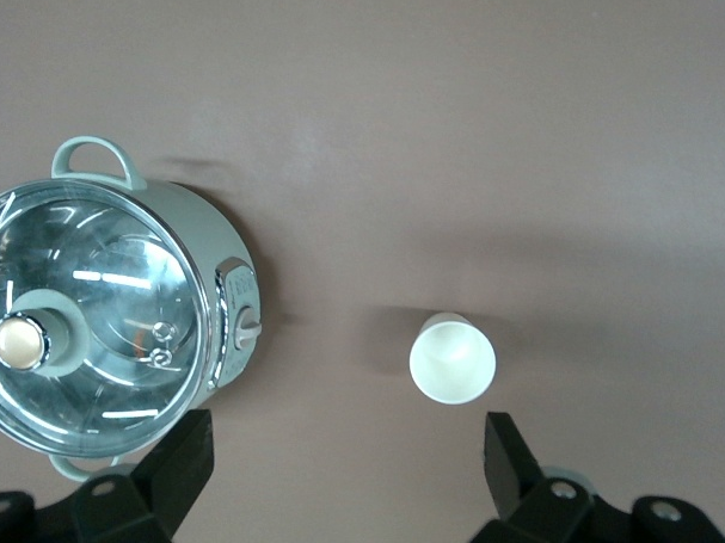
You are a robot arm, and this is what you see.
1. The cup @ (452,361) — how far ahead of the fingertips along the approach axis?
~25.4 centimetres
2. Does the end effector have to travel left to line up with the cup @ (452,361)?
No
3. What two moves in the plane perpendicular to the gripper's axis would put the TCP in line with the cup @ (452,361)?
Right: 7.8 centimetres, down: 5.1 centimetres
